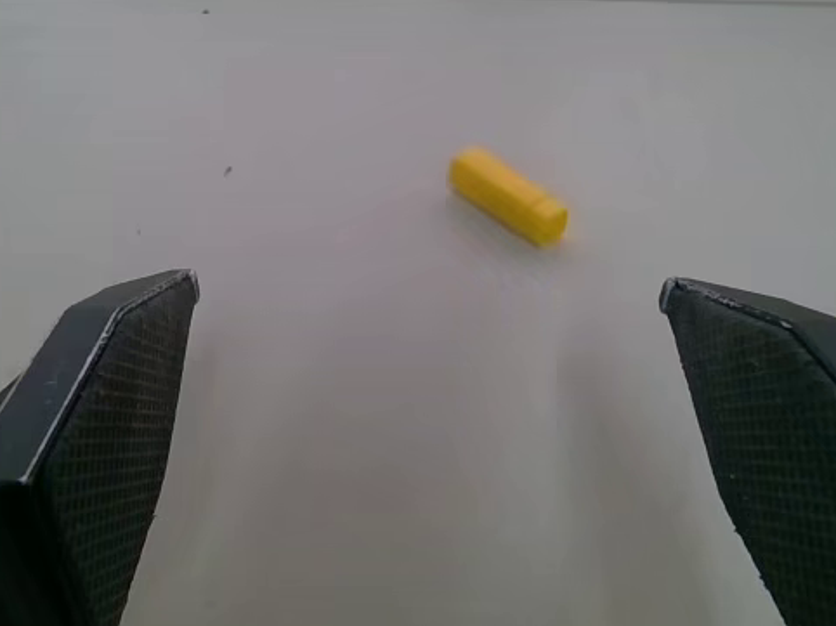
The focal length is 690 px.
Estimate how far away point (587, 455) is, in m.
0.123
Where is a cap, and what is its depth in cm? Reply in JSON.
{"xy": [510, 196], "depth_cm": 17.0}
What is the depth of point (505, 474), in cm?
12.2
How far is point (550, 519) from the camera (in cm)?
11.5
